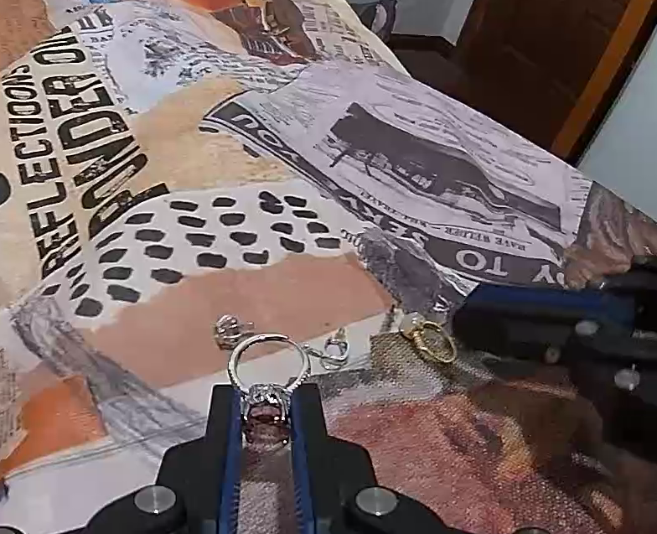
The depth of the point at [348, 40] is 588 millimetres.
The depth at the point at [481, 16] is 1988 millimetres.
Measured point to point, the point at [104, 195] and the point at [348, 40] are 449 millimetres apart.
The depth at the point at [446, 291] is 233 millimetres.
The camera sees the point at [483, 68] at a depth of 2064 millimetres.
The point at [75, 486] lies at roughly 126 millimetres from the camera.
